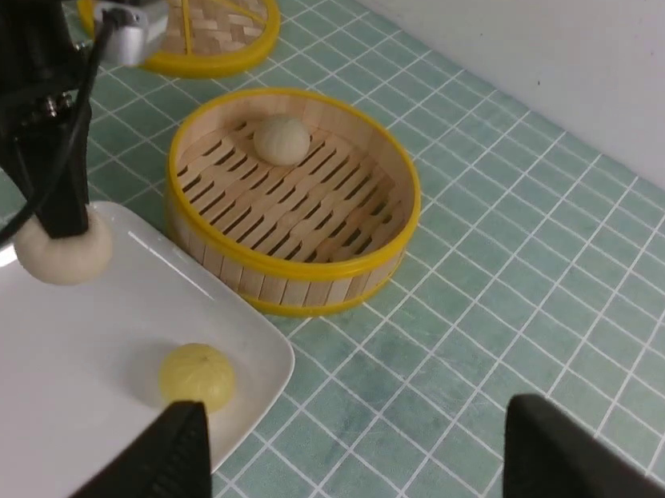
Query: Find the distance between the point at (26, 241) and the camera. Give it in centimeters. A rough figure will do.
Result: 46 centimeters
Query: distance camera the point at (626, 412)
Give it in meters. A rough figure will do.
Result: 0.62 meters
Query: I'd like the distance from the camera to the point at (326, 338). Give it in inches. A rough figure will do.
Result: 24 inches
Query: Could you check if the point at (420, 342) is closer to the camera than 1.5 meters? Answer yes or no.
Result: Yes
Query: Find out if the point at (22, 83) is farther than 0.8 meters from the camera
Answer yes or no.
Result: No
